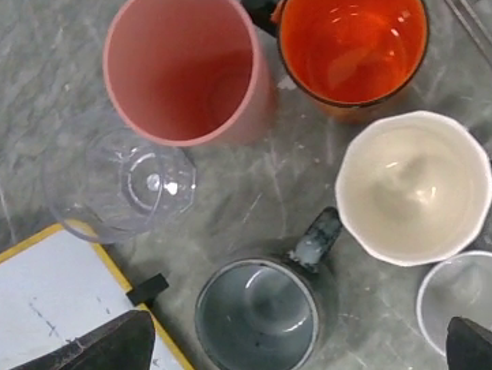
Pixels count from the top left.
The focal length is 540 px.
Query: Horizontally speaking, would a leftward step take the gripper toward the orange mug? (Y/N)
Result: N.
Query: In the photo, is the orange mug further right or further left than the pink tumbler?
Result: Right.
Query: Hey, if I nudge the gripper 18 centimeters forward, are the fingertips going to end up short of the pink tumbler? (Y/N)
Result: Y.
Query: Is 20 centimeters of forward travel enough to carry the fingertips beyond the point where they line up with the orange mug? (Y/N)
Result: N.
